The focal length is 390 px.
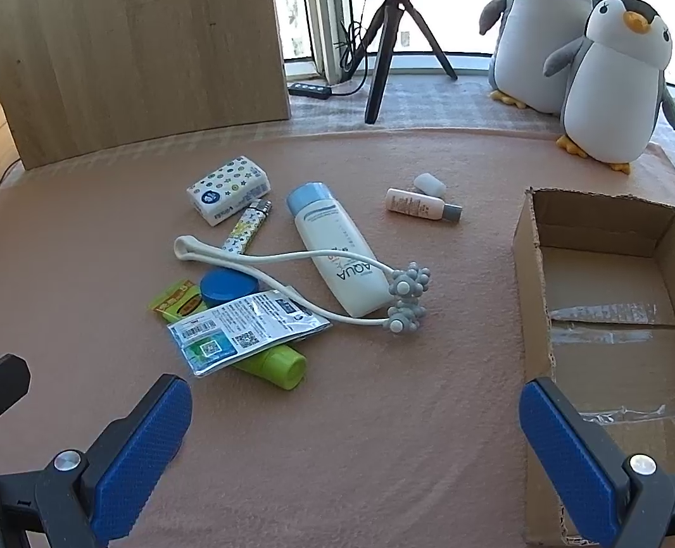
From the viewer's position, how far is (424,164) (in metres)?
0.413

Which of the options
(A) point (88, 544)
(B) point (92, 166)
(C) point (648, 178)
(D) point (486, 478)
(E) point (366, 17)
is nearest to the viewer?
(A) point (88, 544)

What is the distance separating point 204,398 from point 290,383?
0.235ft

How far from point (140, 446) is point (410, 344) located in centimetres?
23.2

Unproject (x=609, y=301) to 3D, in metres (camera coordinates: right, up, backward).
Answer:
(0.230, -0.025, -0.274)

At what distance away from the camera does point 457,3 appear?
49.2cm

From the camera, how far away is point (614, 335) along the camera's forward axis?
0.255 metres

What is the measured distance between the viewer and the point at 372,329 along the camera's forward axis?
0.296m

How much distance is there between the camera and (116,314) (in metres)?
0.332

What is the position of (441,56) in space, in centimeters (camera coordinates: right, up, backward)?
(15.2, 32.4, -50.2)

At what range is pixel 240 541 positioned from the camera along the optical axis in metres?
0.207

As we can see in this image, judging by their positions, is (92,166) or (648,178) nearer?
(648,178)

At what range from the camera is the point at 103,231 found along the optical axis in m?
0.411

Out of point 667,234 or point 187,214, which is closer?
point 667,234

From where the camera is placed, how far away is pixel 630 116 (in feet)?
1.040

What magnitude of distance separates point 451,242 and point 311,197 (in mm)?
133

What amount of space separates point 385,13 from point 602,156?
12.77 inches
